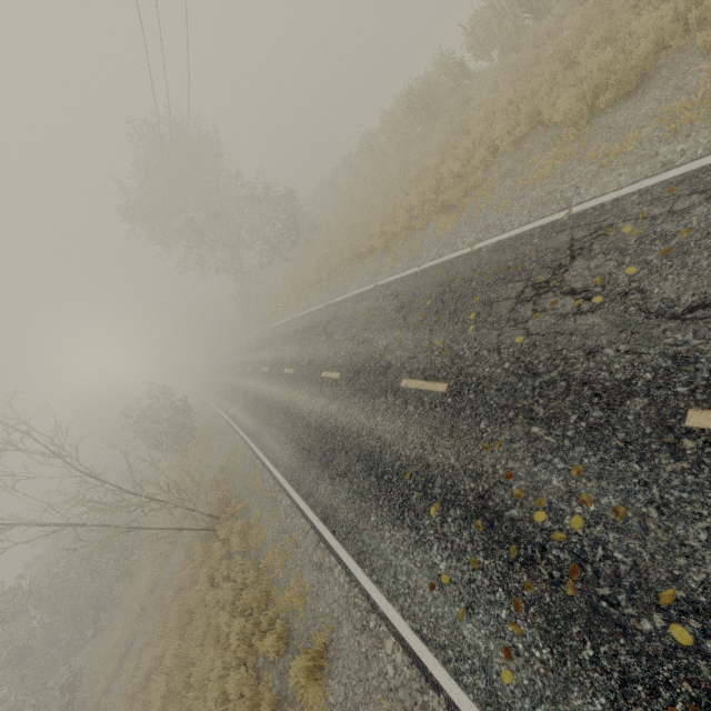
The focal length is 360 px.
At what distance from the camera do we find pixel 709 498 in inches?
120

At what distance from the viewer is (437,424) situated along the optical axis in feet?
20.7

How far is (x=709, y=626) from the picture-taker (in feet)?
8.96

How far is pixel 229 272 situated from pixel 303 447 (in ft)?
79.0

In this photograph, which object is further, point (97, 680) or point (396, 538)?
point (97, 680)

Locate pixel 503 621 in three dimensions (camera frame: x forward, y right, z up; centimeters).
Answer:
(397, 166, -297)

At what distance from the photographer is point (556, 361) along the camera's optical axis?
16.2 ft

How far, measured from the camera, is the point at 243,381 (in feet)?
80.3

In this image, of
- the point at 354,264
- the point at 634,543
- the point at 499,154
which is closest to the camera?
the point at 634,543

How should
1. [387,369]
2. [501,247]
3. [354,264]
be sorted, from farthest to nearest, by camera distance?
[354,264] > [387,369] > [501,247]

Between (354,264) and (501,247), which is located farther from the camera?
(354,264)

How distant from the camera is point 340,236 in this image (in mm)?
20781

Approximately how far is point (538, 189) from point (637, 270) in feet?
13.0

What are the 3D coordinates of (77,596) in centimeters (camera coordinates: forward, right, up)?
(2312, -1810, -1565)

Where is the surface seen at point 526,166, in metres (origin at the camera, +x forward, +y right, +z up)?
(8.45, 4.05, 4.50)

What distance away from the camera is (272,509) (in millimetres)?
11078

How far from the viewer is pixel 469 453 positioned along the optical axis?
542cm

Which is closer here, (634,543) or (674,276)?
(634,543)

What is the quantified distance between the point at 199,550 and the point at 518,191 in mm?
15987

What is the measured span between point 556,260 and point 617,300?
1.56 m

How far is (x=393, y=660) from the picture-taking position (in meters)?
5.09
